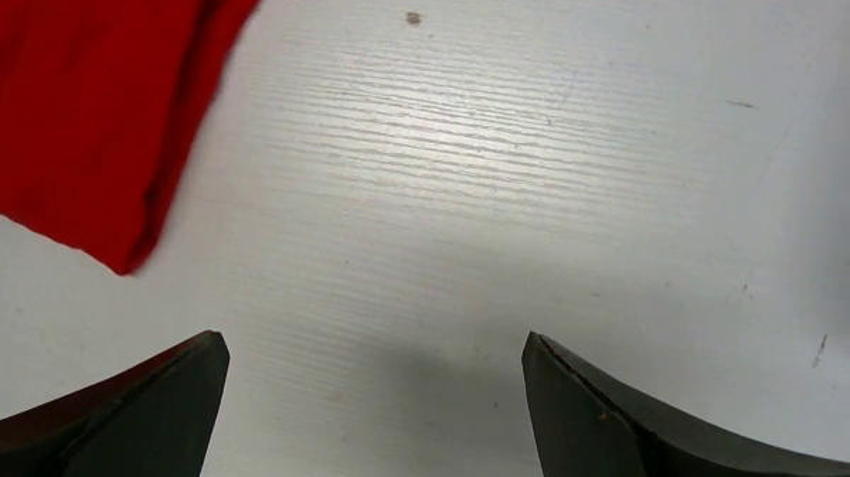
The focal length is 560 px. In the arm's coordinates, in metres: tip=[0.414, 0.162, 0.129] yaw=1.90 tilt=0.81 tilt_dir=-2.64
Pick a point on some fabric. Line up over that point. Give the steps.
Fabric: pixel (87, 44)
Where the gripper would land: (426, 299)
Error right in the image: about -0.159 m
Error up in the image: about 0.118 m
Image right, in the arm's axes = (cos(yaw), sin(yaw)) = (cos(1.90), sin(1.90)) = (-0.323, 0.946)
Image up, in the arm's axes = (-sin(yaw), cos(yaw)) = (-0.946, -0.323)
Move = error right * image right + error up * image up = -0.159 * (-0.323, 0.946) + 0.118 * (-0.946, -0.323) = (-0.060, -0.189) m
New position = tip + move = (0.414, 0.162) + (-0.060, -0.189) = (0.354, -0.027) m
Length of the move = sqrt((-0.060)^2 + (-0.189)^2) = 0.198 m
Lined up before moving (within 0.02 m)? 0.198 >= 0.02, so no
